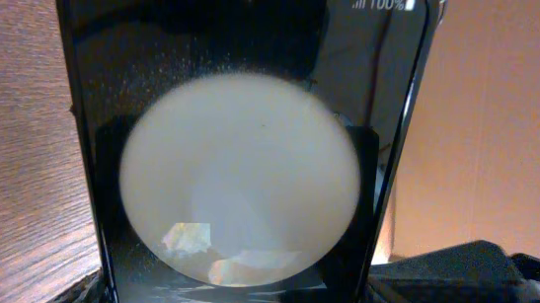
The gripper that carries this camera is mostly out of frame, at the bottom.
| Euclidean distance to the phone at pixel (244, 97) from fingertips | 2.3 inches |
